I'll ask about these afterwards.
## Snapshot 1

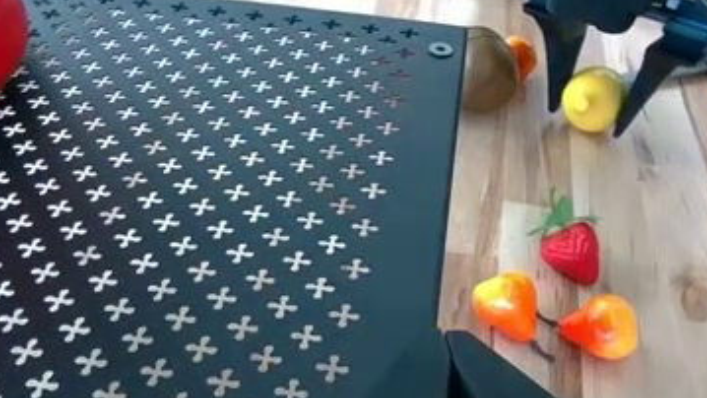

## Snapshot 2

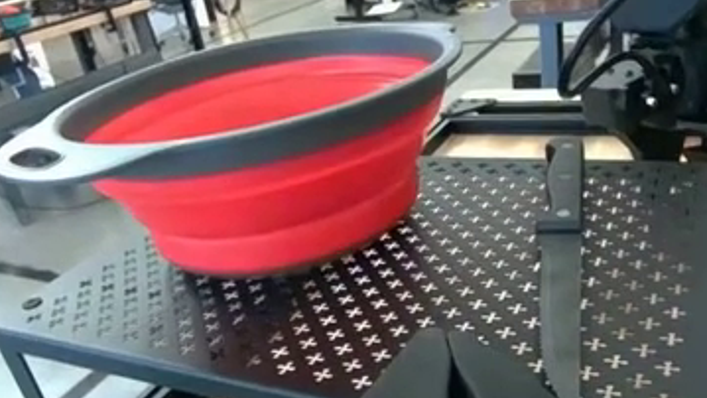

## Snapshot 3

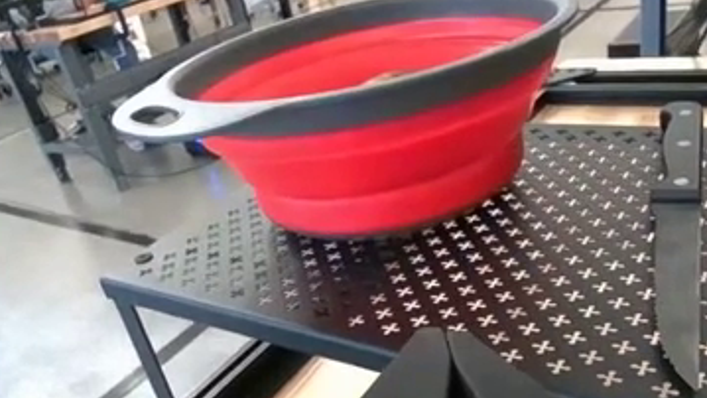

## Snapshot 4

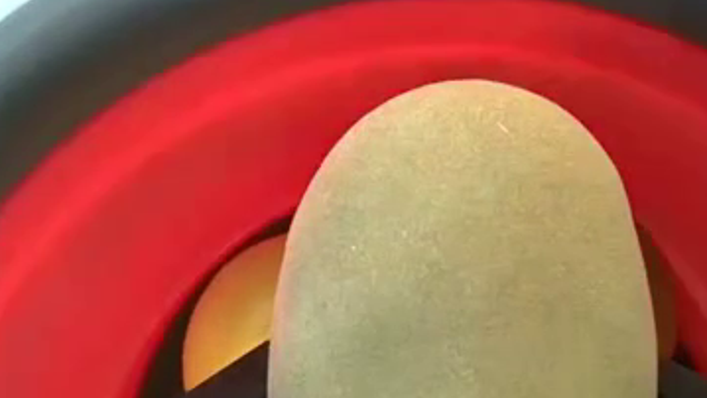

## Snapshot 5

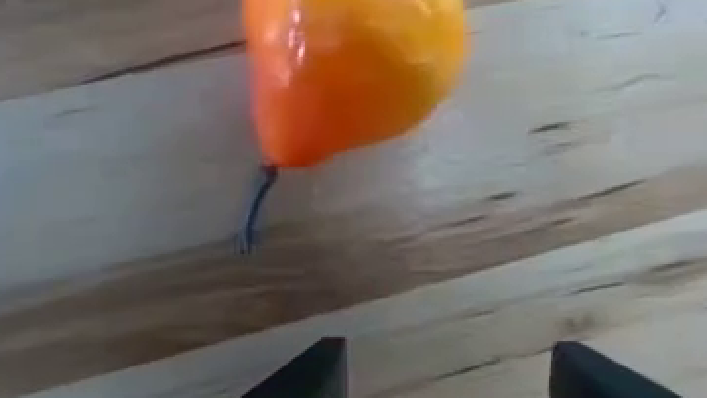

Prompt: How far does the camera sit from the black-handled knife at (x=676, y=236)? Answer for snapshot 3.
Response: about 9 inches

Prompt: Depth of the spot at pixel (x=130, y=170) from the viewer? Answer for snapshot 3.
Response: about 147 inches

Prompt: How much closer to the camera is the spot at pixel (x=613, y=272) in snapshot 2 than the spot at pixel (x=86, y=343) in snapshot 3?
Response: 77 inches

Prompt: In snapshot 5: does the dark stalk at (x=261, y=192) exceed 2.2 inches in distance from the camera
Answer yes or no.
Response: yes

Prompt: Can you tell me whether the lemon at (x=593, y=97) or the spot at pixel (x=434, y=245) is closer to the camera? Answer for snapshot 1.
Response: the spot at pixel (x=434, y=245)

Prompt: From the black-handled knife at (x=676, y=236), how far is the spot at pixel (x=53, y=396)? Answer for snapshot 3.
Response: about 83 inches

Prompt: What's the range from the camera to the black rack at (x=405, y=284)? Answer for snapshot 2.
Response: about 11 inches

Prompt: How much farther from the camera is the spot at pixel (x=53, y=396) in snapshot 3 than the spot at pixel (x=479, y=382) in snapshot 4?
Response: 75 inches

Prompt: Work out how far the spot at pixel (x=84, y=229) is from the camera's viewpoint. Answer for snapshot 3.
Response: about 122 inches

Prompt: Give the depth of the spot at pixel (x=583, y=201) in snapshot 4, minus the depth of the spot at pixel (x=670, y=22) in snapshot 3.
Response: -73 inches

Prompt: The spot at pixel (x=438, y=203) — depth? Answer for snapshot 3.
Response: about 11 inches

